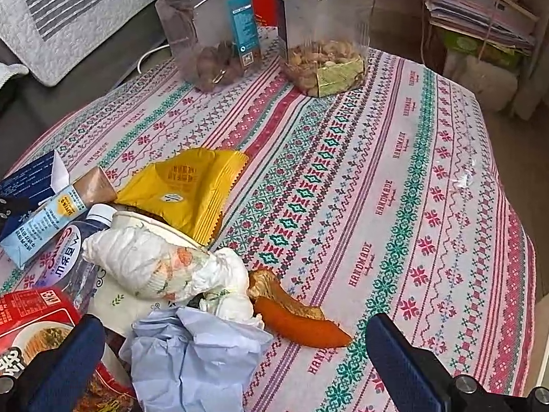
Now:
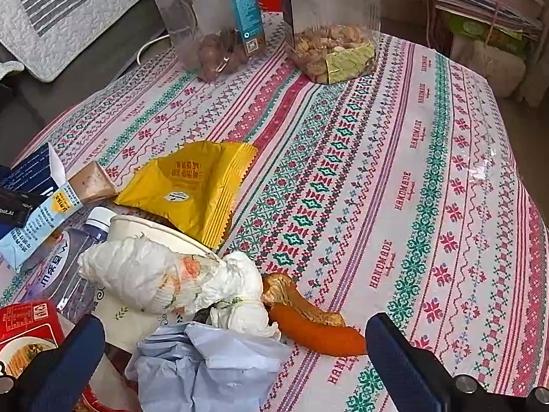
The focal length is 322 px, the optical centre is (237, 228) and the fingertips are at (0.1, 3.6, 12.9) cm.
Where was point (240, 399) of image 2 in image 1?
[225, 382]
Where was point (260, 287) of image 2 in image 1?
[246, 281]
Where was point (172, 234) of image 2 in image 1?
[167, 229]
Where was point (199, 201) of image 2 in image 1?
[192, 202]
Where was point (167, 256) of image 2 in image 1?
[162, 245]
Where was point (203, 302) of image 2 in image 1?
[192, 290]
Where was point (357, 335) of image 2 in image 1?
[336, 329]
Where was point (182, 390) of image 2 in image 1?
[171, 368]
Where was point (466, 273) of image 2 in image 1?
[443, 274]
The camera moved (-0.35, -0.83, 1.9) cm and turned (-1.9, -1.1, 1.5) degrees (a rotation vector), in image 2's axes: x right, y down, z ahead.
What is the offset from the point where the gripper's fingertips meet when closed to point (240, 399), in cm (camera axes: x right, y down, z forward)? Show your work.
Match in image 1: (225, 382)
Lens distortion: too large to triangulate
Depth by eye: about 14.7 cm
Right of the camera: about 0.2 cm
Down from the camera: about 8.7 cm
From the fingertips = (right, down, depth) - fingertips = (0.2, 8.7, 14.7) - (0.1, 3.6, 12.9) = (0.1, 5.1, 1.8) cm
Is that point where the fingertips would close? no
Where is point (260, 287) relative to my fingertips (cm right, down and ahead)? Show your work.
Match in image 1: (246, 281)
Lens distortion: small
Corrected for the turn = (246, 281) rotated by (1.9, 1.1, -1.5) degrees = (253, 270)
Parallax in y = 270 - 287 = -17 px
Pixels from centre = 270 - 228 = 42 px
Depth = (focal length * move down - pixels from centre * move ahead) / parallax = (322 * (-0.83) - 42 * 1.9) / (-17) = (-267.26 - 79.8) / (-17) = -347.06 / (-17) = 20.4 cm
Right of the camera = (x - centre x) * depth / focal length = (260 - 237) * 20.4 / 322 = 1.5 cm
Down from the camera = (y - centre y) * depth / focal length = (287 - 228) * 20.4 / 322 = 3.7 cm
From the fingertips = (right, down, depth) - fingertips = (1.5, 3.7, 20.4) - (0.1, 3.6, 12.9) = (1.4, 0.1, 7.5) cm
Is that point where the fingertips would close? no
